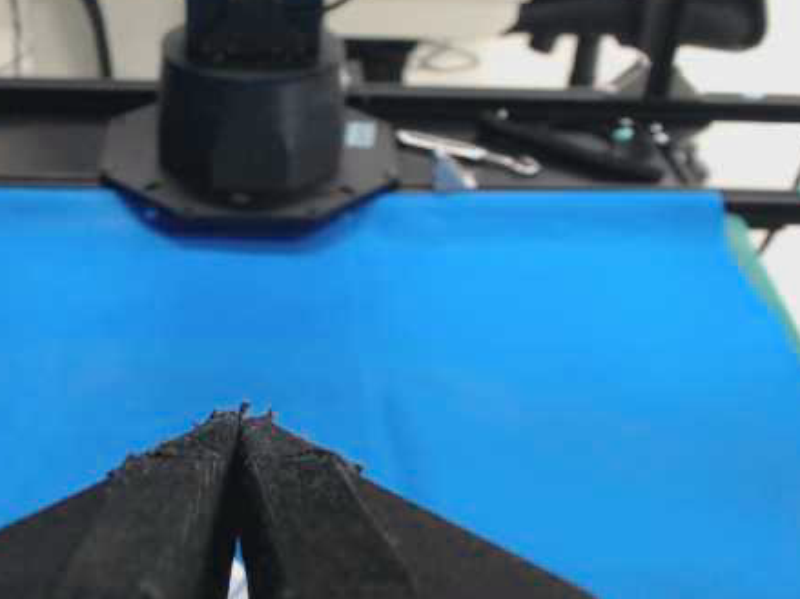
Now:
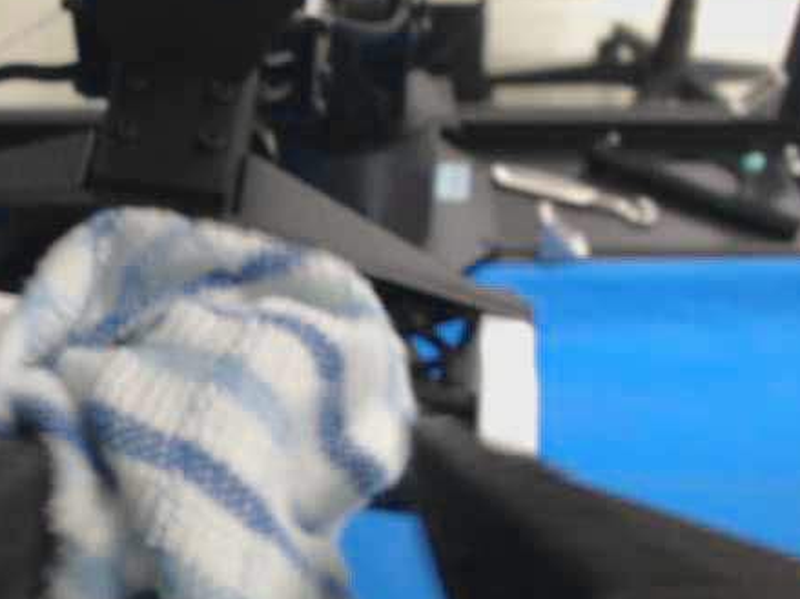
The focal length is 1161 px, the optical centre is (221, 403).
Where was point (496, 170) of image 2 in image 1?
[401, 133]
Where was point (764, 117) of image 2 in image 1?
[632, 95]
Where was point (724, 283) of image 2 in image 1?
[592, 211]
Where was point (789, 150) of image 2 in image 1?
[655, 126]
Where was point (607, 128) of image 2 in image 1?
[497, 105]
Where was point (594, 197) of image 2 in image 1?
[485, 154]
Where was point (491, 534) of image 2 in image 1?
on the gripper
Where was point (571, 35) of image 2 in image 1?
hidden
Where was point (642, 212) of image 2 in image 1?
[525, 165]
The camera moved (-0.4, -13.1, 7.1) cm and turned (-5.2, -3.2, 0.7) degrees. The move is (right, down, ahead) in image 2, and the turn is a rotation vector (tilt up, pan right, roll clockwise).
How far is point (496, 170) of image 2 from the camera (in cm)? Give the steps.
Match in image 1: (401, 133)
Lens distortion: small
Without the rotation = (401, 133) rotated by (5.2, 3.2, -0.7) degrees = (470, 13)
Shift in y = 13 - 170 = -157 px
Pixels from centre = 13 - 403 = -390 px
Depth = (focal length · move down - pixels from centre · move ahead) / shift = (1161 · (-13.1) - (-390) · 7.1) / (-157) = (-15209.1 - (-2769)) / (-157) = -12440.1 / (-157) = 79.2 cm
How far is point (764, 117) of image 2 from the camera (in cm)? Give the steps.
Match in image 1: (632, 95)
Lens distortion: small
Without the rotation = (632, 95) rotated by (5.2, 3.2, -0.7) degrees = (715, -35)
Shift in y = -35 - 117 = -152 px
Pixels from centre = -35 - 403 = -438 px
Depth = (focal length · move down - pixels from centre · move ahead) / shift = (1161 · (-13.1) - (-438) · 7.1) / (-152) = (-15209.1 - (-3109.8)) / (-152) = -12099.3 / (-152) = 79.6 cm
